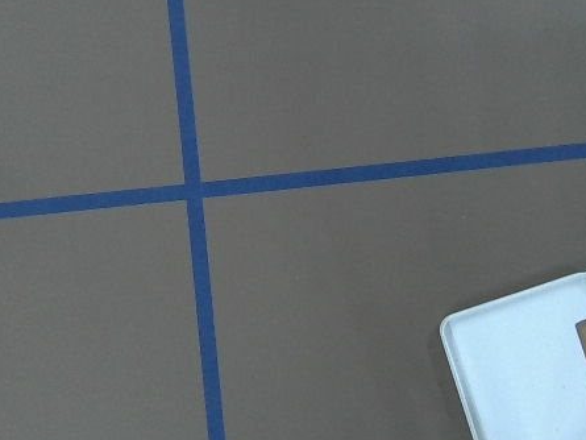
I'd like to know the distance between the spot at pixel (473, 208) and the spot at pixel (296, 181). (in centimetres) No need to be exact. Somewhere around 11 cm.
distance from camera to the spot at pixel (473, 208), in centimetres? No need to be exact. 38 cm or so.
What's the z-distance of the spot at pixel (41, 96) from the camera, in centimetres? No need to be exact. I'd say 38 cm.
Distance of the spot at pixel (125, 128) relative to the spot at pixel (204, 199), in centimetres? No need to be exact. roughly 7 cm
